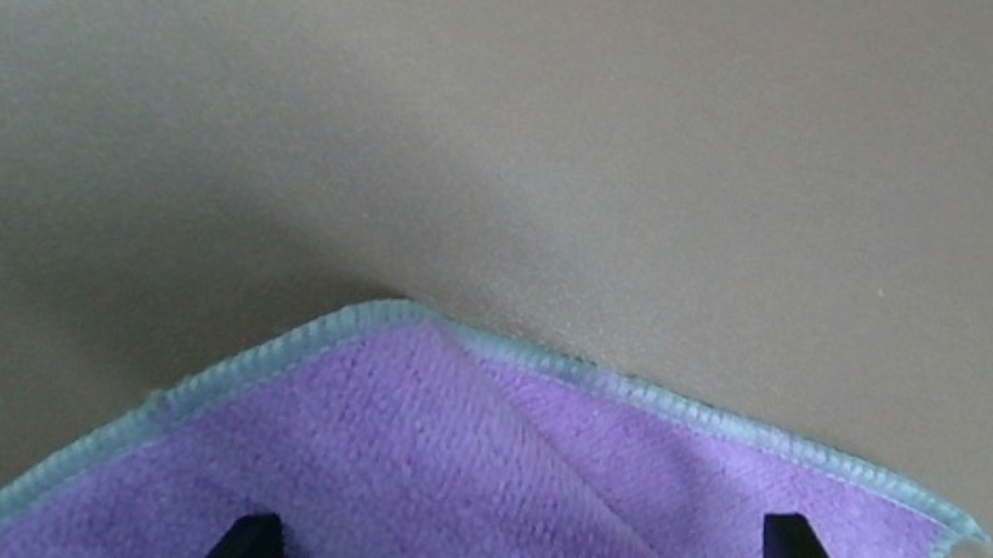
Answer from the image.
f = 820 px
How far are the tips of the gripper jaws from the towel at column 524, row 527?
19 millimeters
